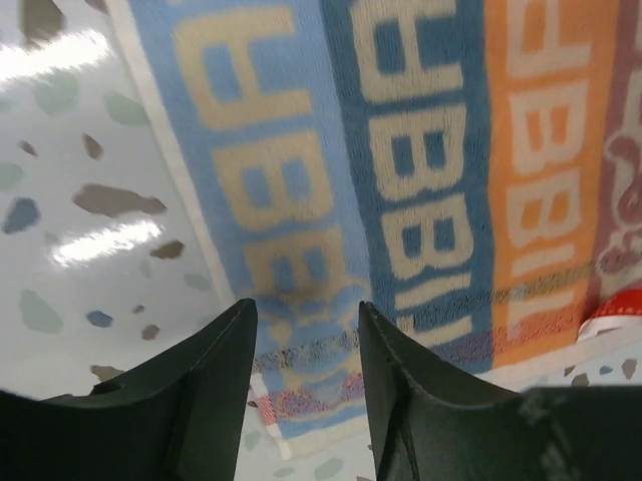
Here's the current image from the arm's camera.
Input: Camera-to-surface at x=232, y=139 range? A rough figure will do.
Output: 15 centimetres.
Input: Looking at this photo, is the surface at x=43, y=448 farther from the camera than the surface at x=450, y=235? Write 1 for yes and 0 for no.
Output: 0
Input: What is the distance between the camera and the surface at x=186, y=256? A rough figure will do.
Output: 16 centimetres.
